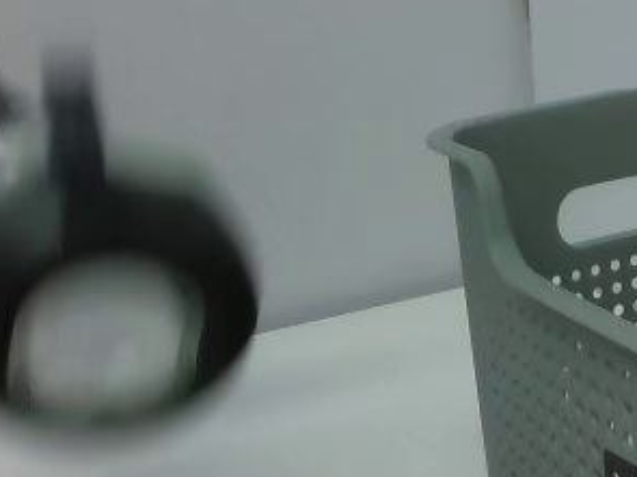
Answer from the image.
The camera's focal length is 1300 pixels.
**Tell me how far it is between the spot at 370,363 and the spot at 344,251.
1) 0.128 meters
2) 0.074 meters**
1)

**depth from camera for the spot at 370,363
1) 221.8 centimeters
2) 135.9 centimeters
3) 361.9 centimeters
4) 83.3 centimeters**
4)

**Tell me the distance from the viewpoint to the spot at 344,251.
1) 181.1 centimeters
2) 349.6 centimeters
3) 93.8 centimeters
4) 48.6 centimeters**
3)

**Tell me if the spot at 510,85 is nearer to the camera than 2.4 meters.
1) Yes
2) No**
1)

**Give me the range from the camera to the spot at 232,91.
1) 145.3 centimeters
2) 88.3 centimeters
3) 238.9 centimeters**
2)

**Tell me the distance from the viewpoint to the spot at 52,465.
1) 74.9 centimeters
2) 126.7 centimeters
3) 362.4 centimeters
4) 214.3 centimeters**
1)

